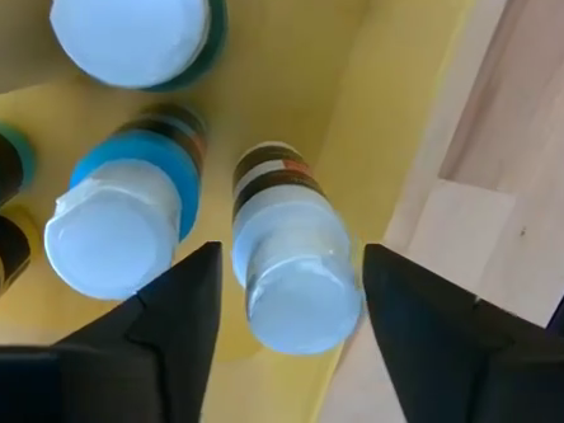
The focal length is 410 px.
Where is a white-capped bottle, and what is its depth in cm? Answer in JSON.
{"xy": [290, 271], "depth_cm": 8.6}
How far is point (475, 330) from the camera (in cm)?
6.2
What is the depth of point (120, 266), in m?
0.085
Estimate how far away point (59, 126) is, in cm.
17.5
